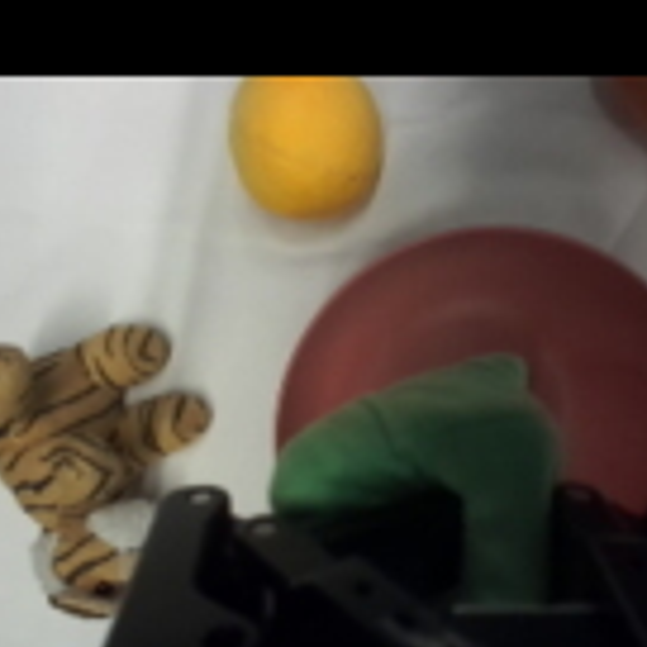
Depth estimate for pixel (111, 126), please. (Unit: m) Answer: Around 0.312 m.
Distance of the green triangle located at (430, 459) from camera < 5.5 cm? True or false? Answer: False.
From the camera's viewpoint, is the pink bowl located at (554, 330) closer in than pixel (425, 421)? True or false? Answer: False.
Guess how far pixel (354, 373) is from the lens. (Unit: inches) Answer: Around 10.6 in.
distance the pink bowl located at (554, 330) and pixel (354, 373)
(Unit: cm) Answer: Around 9.8 cm.
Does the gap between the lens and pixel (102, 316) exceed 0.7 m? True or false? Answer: False.
